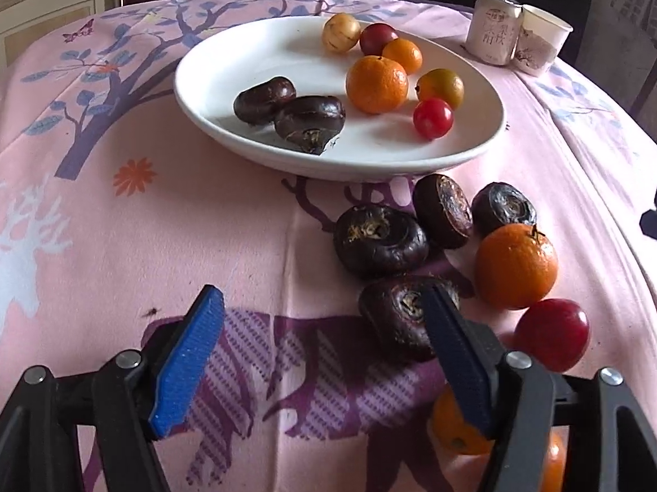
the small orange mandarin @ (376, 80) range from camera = 0.227 metres
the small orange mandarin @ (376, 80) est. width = 0.045 metres
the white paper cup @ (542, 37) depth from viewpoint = 0.332 metres
